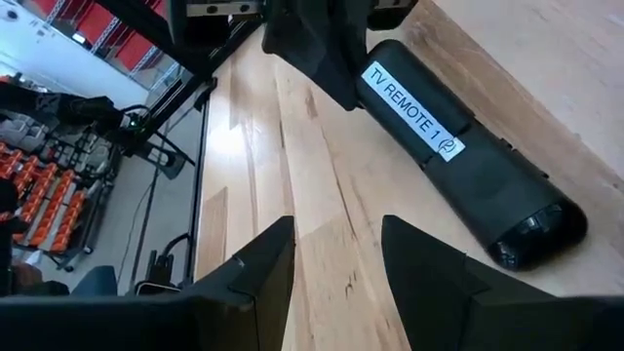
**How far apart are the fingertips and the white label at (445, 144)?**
7.6 cm

